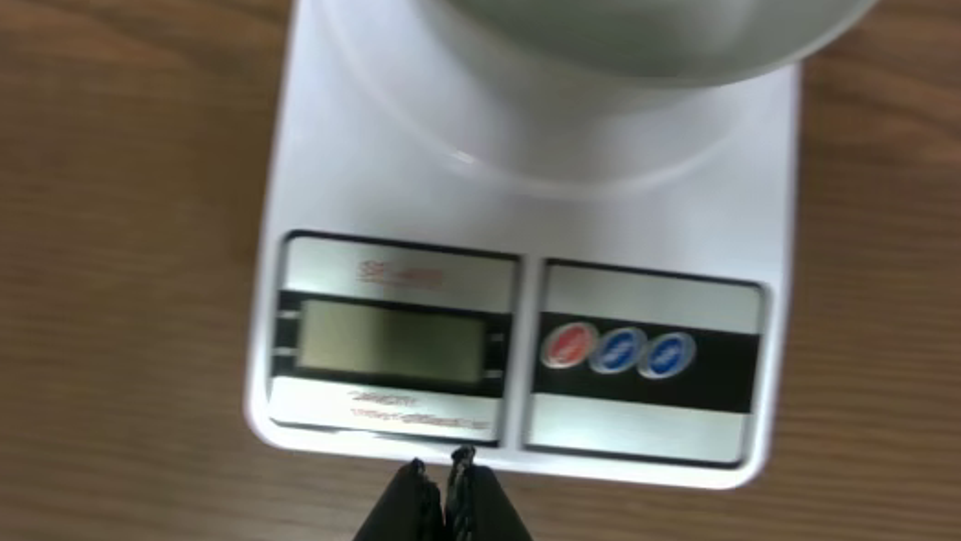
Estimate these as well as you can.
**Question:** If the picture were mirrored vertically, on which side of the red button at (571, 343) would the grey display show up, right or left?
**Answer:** left

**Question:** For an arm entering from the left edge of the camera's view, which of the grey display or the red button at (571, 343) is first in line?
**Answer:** the grey display

